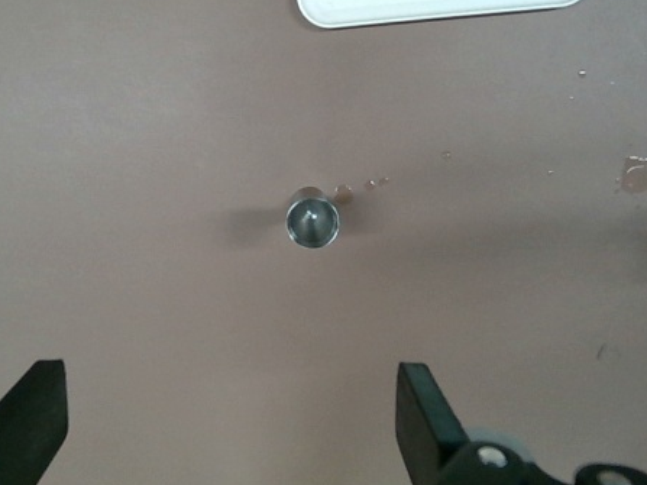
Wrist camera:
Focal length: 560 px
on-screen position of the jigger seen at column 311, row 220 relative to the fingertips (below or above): above
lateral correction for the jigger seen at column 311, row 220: right
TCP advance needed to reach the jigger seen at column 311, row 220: 13.6 in
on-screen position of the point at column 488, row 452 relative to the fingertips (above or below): below
